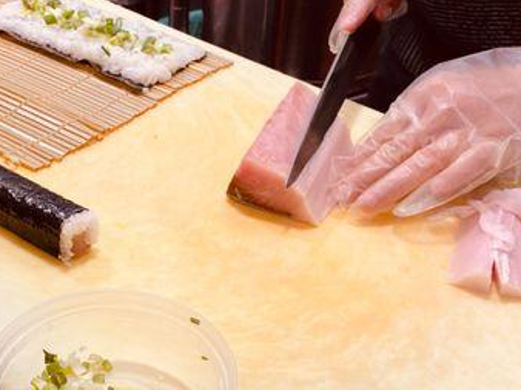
> How far into the scene is the bamboo rolling mat, counting from the camera? (Unit: meters)
1.049
> How far into the scene is the pink fish fillet at (279, 161), counting from the camera? (Unit: meters)
0.926
> How far into the scene is the sushi knife at (335, 91), counting from the camera? (Unit: meters)
0.912
> Let me know whether the pink fish fillet at (279, 161) exceeds 0.04 meters in width.
Yes
> Please compute the straight-line distance between the bamboo rolling mat at (3, 88) and the sushi knife at (335, 91). (Unit: meters)
0.291
